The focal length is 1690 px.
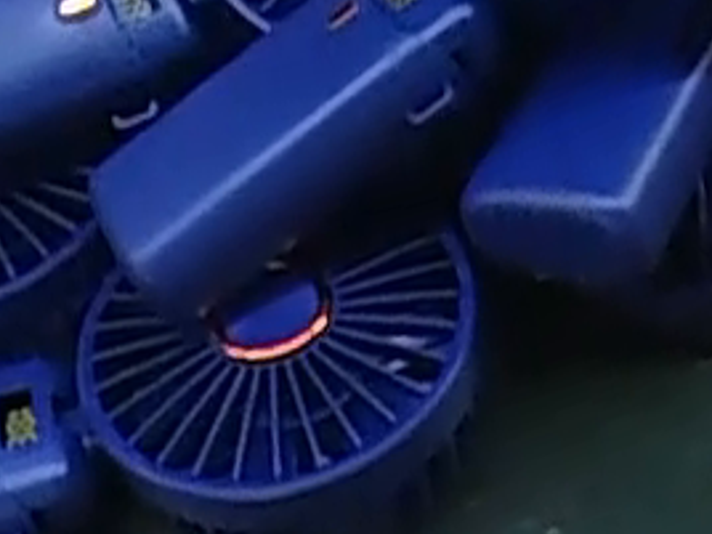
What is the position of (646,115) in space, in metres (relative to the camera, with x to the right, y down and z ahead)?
(0.061, -0.032, 0.355)

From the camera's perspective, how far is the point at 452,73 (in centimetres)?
34.5

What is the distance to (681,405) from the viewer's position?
1.300 feet

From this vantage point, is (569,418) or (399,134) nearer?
(399,134)

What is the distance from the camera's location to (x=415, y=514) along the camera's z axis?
38.1 centimetres

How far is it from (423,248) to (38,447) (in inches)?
3.70

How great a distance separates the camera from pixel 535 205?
1.139 feet

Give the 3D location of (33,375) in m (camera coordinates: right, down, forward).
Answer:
(-0.072, 0.024, 0.387)

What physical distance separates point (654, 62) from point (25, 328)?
15.8cm

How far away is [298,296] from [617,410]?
0.274 feet

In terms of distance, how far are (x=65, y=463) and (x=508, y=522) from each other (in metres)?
0.098

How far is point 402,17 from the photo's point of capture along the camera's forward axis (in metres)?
0.351

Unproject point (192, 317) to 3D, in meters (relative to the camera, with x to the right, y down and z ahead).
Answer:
(-0.035, 0.011, 0.363)

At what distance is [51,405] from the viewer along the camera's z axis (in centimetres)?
38.1

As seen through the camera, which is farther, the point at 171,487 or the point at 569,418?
the point at 569,418

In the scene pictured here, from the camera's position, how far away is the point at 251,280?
0.362 metres

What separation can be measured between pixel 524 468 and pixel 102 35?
0.138 m

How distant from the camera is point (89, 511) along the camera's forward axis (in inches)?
14.61

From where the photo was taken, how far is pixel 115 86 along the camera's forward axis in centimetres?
39.1

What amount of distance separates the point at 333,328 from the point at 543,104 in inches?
2.60
